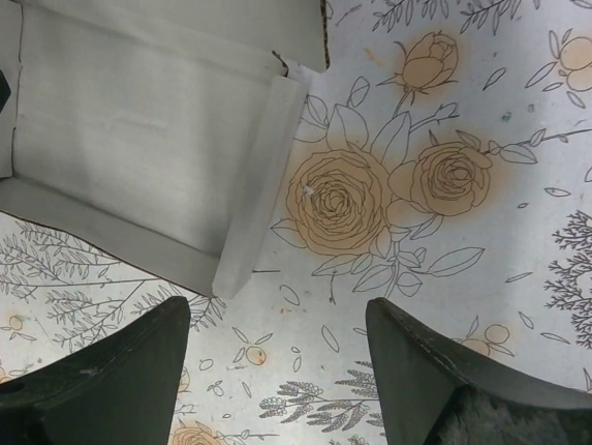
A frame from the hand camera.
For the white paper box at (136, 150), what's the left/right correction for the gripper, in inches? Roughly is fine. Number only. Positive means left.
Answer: 2
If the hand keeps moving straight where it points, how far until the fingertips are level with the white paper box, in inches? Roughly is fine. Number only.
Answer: 3
